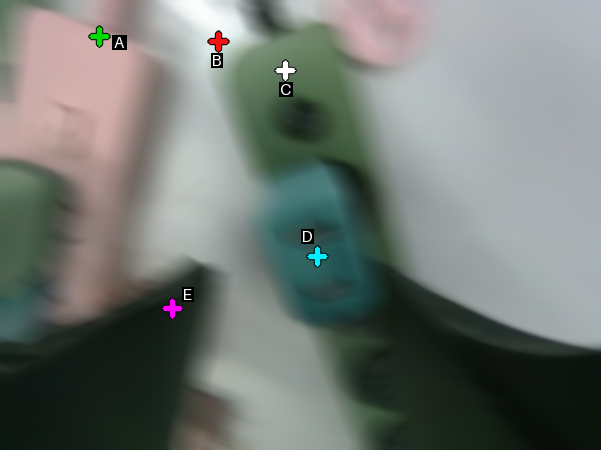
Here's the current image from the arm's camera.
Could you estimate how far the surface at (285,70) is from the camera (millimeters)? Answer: 130
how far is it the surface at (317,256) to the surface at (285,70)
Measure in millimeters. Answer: 70
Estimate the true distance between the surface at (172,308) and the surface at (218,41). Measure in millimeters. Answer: 111
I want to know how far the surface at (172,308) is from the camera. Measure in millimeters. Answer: 100
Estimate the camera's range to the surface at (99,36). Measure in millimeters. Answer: 125
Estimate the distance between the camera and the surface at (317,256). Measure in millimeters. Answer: 101
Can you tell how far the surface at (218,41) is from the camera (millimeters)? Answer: 151
